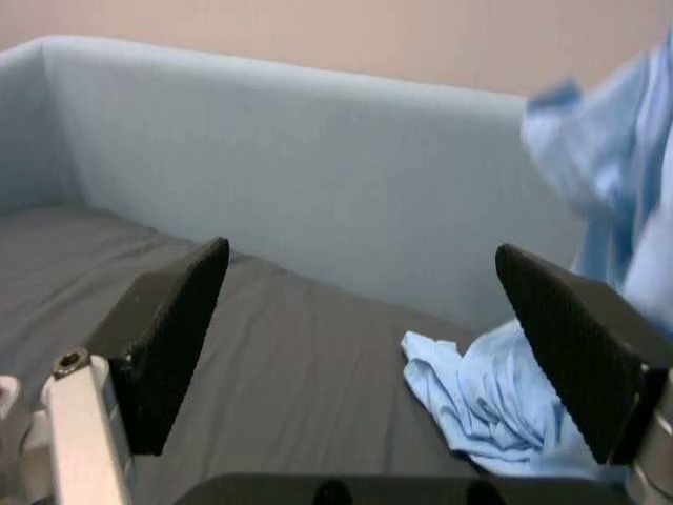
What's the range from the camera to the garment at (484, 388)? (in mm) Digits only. 457
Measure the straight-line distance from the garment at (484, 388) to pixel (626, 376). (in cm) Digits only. 42.3
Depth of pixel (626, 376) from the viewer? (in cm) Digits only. 7.5
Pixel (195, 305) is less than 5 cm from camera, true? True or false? false
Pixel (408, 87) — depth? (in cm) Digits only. 71.8
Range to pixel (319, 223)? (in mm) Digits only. 806
